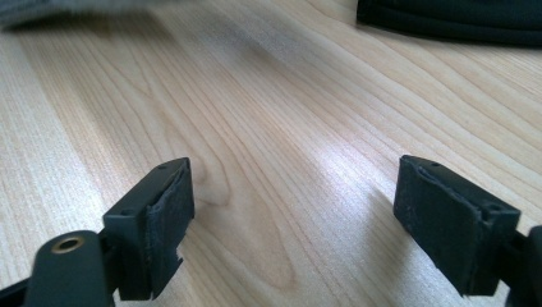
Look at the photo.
Q: Identify the one closer to the camera: the point at (106, 122) or the point at (308, 17). Format: JSON
A: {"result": "point at (106, 122)"}
Q: Determine whether the point at (26, 157) or the point at (85, 44) is closer to the camera. Format: JSON
A: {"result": "point at (26, 157)"}
Q: Looking at this photo, what's the depth of the point at (150, 209), in millimeters? Format: JSON
A: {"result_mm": 62}
Q: how far is the point at (533, 191) from the point at (26, 157) in real life
Measure in millimeters. Format: JSON
A: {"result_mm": 205}
